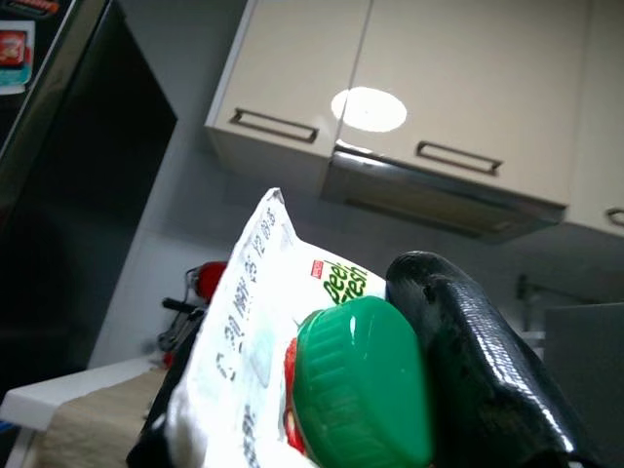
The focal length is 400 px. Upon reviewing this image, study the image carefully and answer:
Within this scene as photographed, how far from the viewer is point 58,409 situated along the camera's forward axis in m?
0.50

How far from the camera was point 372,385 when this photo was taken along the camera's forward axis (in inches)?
2.38

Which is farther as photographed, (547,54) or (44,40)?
(547,54)

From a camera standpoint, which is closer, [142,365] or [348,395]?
[348,395]

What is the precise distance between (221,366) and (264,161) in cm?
93.3

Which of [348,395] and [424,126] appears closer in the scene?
[348,395]

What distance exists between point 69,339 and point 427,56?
3.397ft

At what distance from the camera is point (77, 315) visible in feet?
2.81

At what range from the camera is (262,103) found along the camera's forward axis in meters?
0.88

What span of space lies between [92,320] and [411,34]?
1.01m

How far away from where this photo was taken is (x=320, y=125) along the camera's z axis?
883mm

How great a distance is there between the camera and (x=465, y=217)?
3.301ft

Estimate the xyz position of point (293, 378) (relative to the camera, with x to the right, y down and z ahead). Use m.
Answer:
(-0.003, 0.026, 0.067)

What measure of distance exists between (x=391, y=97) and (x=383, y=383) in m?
0.92

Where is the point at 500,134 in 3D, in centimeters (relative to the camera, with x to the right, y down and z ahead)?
(43.1, -21.9, 90.3)

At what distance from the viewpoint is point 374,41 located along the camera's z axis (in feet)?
3.06

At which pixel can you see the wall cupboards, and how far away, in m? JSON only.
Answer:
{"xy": [409, 88], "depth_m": 0.914}

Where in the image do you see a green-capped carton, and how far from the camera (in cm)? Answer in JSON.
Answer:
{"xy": [292, 362], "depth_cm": 6.9}

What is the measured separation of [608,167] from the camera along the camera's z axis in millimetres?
908
